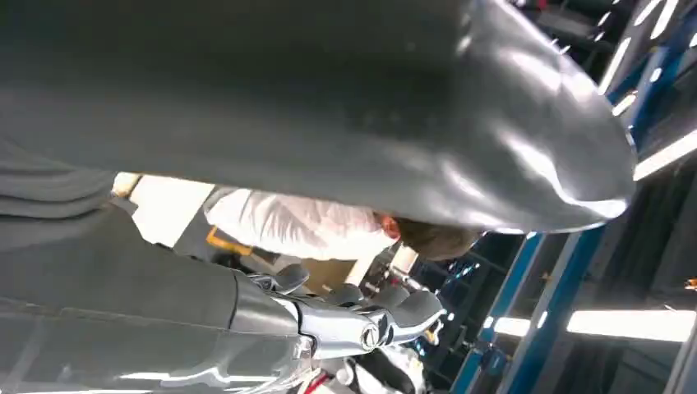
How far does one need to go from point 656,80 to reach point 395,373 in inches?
160.58

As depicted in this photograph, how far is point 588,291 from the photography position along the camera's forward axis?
11.413 feet

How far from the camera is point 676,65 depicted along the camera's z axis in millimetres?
3636

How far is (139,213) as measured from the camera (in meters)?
0.538

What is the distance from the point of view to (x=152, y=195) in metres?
0.546

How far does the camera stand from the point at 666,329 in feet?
6.665

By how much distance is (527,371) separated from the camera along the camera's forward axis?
135.49 inches

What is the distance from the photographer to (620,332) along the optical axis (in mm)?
2405

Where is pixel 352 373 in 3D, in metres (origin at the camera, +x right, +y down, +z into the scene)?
(0.016, 0.849, 1.724)

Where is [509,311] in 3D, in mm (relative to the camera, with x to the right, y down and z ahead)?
(2012, 1404, 4441)

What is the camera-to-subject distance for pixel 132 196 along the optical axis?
51.0 cm

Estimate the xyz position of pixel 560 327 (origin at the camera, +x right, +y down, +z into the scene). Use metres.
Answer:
(2.111, 1.283, 3.523)

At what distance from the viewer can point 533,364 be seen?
345.3cm
